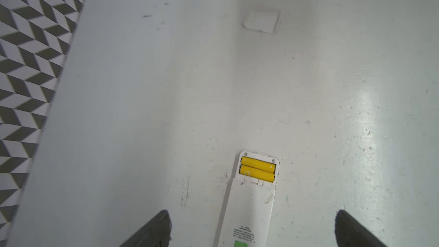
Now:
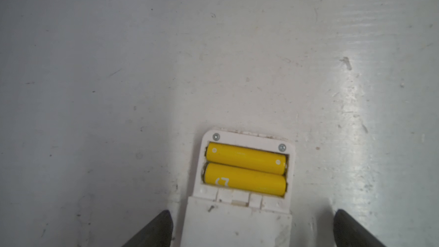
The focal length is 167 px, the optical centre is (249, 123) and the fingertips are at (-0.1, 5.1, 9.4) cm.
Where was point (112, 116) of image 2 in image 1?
[200, 141]
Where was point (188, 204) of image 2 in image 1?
[233, 181]
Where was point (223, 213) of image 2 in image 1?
[247, 185]
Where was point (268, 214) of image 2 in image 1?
[265, 188]
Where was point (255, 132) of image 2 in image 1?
[263, 153]
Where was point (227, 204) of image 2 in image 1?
[248, 182]
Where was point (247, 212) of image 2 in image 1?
[256, 186]
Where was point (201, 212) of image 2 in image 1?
[238, 184]
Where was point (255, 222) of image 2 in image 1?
[259, 191]
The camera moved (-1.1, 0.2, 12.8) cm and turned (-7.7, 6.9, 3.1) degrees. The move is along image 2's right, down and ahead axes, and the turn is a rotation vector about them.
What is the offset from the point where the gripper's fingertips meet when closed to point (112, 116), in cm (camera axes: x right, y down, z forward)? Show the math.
Same point in image 1: (200, 141)
Lens distortion: small
Corrected for the turn = (200, 141) rotated by (7.7, -6.9, -3.1) degrees = (178, 122)
Parallax in x = 178 − 112 = 66 px
Pixels from centre = 178 − 249 = -71 px
Depth = (focal length × move right − pixels from centre × move ahead) ÷ parallax = (167 × (-1.1) − (-71) × 12.8) ÷ 66 = (-183.7 − (-908.8)) ÷ 66 = 725.1 ÷ 66 = 11.0 cm
Right of the camera = (x − centre x) × depth ÷ focal length = (112 − 249) × 11.0 ÷ 167 = -9.0 cm
Down from the camera = (y − centre y) × depth ÷ focal length = (116 − 123) × 11.0 ÷ 167 = -0.5 cm
Offset = (right, down, depth) − fingertips = (-9.0, -0.5, 11.0) − (-0.1, 5.1, 9.4) = (-8.9, -5.6, 1.6) cm
If I closed now, would that point be between the fingertips? no
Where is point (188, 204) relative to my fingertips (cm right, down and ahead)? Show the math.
Same point in image 1: (233, 181)
Lens distortion: small, but non-square pixels can throw off triangulation
Depth ≈ 8.8 cm
Right of the camera ≈ -3.2 cm
Down from the camera ≈ 4.0 cm
Offset = (right, down, depth) − fingertips = (-3.2, 4.0, 8.8) − (-0.1, 5.1, 9.4) = (-3.1, -1.1, -0.6) cm
If I closed now, would that point be between the fingertips? maybe
